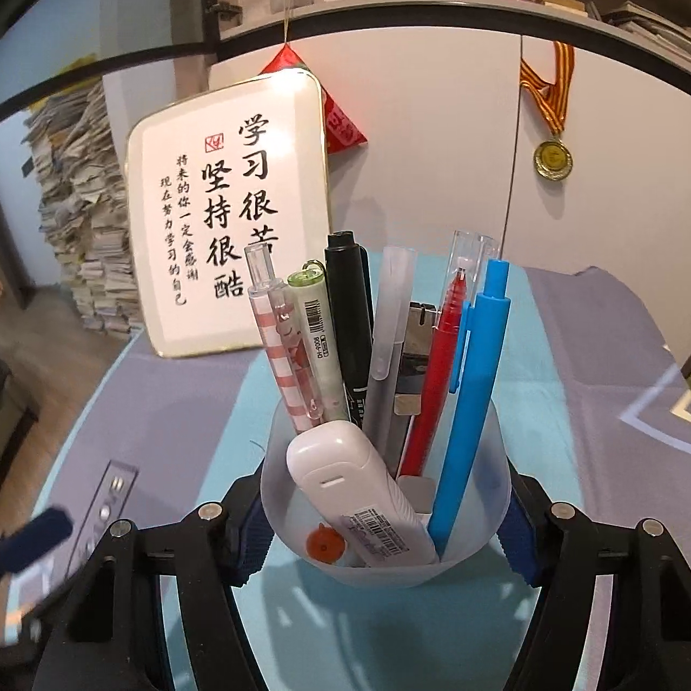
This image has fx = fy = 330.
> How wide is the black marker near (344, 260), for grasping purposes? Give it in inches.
0.4
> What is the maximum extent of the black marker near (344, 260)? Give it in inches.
2.0
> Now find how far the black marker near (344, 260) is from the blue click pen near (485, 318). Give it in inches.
1.6
